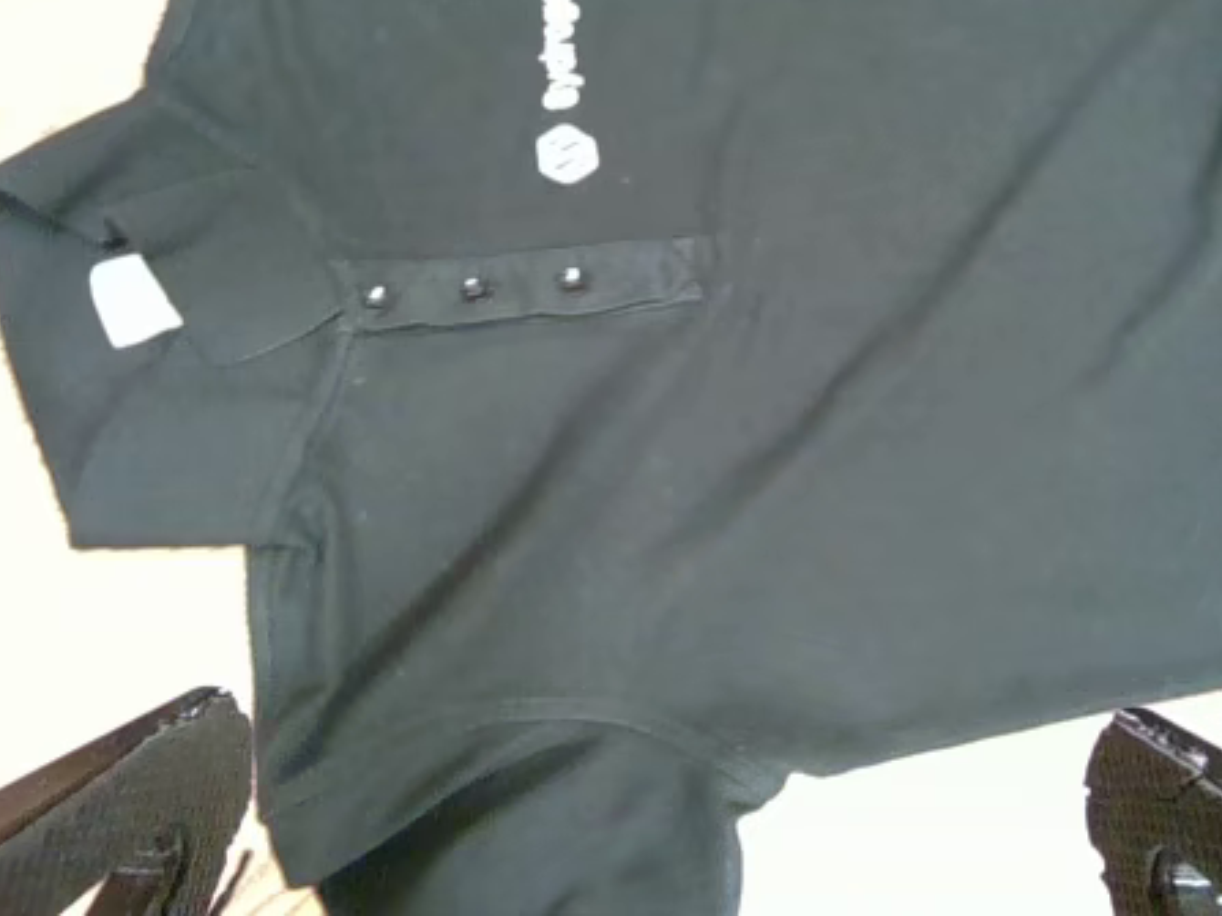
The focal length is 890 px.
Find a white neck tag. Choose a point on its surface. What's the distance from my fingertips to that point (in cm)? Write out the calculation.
Where the fingertips would meet: at (667, 740), depth ≈ 9.5 cm
White neck tag: at (132, 299), depth ≈ 33.2 cm
Forward = object depth - fingertip depth = 33.2 - 9.5 = 23.7 cm
Right of the fingertips ≈ -20.4 cm
Down from the fingertips ≈ -8.2 cm
Total distance = √(forward² + right² + down²) = √(23.7² + (-20.4)² + (-8.2)²) = 32.3 cm
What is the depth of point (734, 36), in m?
0.387
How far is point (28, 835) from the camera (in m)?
0.064
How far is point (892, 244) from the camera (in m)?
0.386
